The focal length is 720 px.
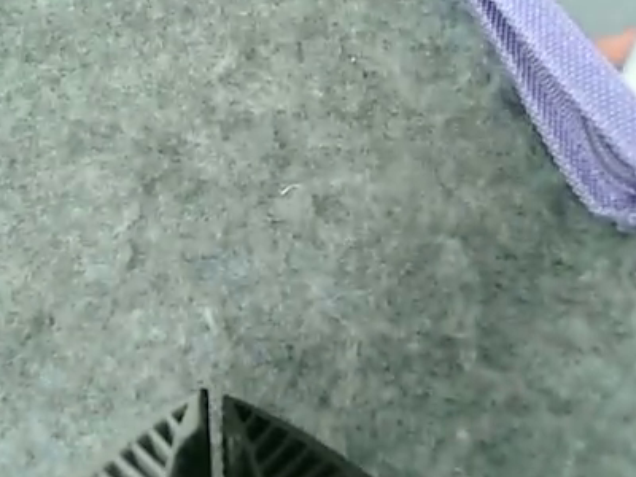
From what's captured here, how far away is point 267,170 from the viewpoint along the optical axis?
0.181 metres

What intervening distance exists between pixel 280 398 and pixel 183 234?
0.047 m

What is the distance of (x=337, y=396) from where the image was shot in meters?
0.159

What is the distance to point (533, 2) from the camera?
177mm

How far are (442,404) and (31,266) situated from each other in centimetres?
10.3

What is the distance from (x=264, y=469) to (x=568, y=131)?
112 millimetres

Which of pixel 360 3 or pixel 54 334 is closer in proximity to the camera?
pixel 54 334

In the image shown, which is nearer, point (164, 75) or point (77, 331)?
point (77, 331)

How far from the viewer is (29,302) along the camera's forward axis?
6.62 inches

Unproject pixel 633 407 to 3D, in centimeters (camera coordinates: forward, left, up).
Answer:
(15.8, -6.8, -3.7)

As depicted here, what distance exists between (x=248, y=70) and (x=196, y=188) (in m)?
0.036

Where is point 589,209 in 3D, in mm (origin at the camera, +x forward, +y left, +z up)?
(175, -63, 7)

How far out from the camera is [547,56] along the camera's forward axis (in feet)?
0.561

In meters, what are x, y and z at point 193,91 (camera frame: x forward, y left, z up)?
(0.190, 0.033, 0.039)

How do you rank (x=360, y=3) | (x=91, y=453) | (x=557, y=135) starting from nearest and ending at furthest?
(x=91, y=453)
(x=557, y=135)
(x=360, y=3)

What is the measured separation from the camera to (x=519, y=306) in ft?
0.548

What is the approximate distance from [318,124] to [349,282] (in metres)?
0.043

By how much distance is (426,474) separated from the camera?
15.3 cm

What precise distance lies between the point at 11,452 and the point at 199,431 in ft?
0.204

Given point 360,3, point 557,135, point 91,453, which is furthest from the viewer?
point 360,3

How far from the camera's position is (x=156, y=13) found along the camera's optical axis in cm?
20.0

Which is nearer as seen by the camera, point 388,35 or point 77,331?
point 77,331

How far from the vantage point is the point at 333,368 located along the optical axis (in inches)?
6.37
